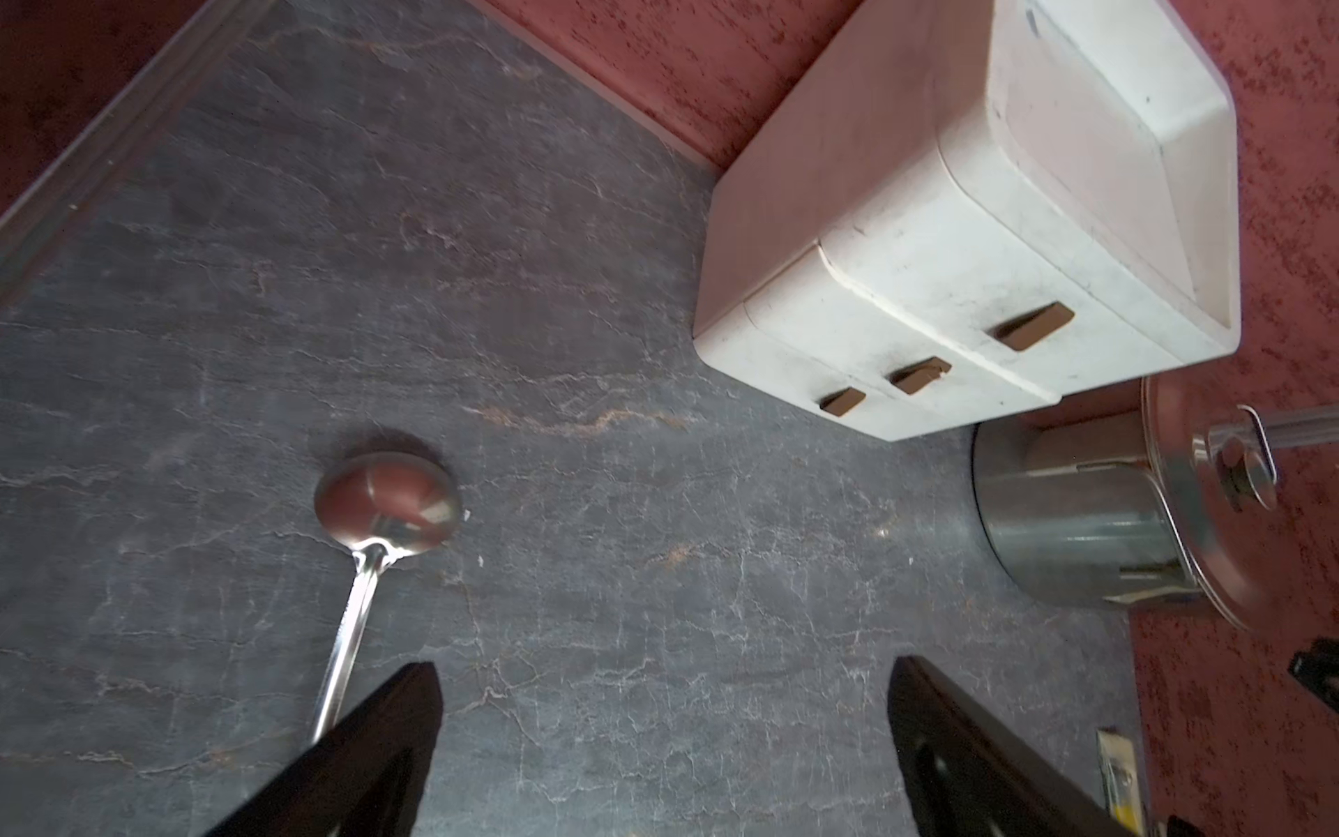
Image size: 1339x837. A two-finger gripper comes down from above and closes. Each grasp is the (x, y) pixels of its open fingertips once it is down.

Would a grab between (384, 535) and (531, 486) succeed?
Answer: No

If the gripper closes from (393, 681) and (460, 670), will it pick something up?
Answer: No

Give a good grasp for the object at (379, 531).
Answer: [[326, 564], [477, 515]]

